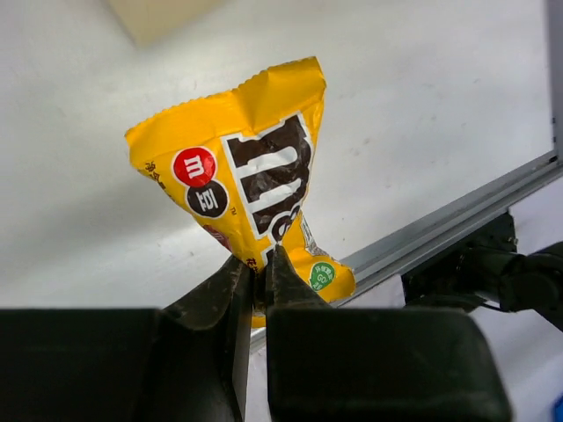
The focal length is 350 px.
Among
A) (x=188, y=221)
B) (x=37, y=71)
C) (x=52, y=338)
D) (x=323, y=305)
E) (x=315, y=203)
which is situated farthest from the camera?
(x=315, y=203)

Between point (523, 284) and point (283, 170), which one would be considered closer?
point (283, 170)

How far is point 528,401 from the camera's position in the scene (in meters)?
0.576

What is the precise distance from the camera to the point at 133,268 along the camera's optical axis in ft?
0.883

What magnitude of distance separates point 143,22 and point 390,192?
0.911 ft

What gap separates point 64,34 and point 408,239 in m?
0.372

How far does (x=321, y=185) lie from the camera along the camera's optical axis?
33.3 centimetres

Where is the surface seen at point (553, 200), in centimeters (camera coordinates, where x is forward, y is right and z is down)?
(51.4, 42.0, -2.0)

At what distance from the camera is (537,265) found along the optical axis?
338 millimetres

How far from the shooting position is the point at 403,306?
40.2cm

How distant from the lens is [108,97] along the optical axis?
24.5 cm

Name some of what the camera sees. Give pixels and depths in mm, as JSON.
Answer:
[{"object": "yellow candy bag", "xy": [251, 175], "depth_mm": 110}]

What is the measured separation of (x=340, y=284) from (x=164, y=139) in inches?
4.95

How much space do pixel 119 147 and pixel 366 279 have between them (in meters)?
0.274

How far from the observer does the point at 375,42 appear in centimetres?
33.8

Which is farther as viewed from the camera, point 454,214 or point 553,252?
point 454,214

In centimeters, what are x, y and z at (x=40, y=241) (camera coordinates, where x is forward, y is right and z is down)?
(24.0, -16.4, 1.9)

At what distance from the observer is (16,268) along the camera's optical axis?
23.5 centimetres
